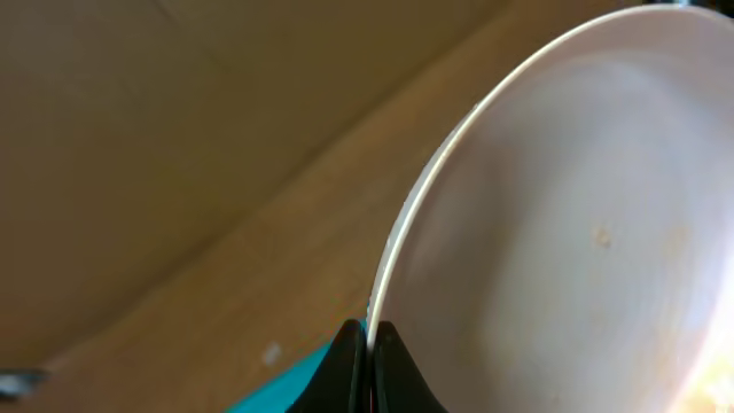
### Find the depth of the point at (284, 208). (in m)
roughly 0.585 m

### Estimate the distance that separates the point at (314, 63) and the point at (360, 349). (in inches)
roughly 18.9 in

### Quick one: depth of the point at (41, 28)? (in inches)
roughly 14.5 in

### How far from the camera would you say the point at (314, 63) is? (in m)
roughly 0.499 m

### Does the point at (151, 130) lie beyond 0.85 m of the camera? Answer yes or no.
no

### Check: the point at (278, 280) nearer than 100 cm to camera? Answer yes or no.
yes

